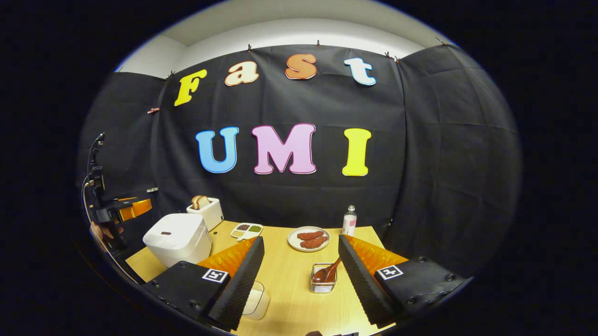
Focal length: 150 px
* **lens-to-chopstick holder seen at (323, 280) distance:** 12.6 inches
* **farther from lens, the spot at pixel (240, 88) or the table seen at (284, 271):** The spot at pixel (240, 88)
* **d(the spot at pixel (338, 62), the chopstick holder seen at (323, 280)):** 51.5 inches
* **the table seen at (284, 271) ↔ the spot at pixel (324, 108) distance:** 36.9 inches
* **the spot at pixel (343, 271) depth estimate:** 16.2 inches
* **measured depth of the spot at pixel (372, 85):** 31.2 inches
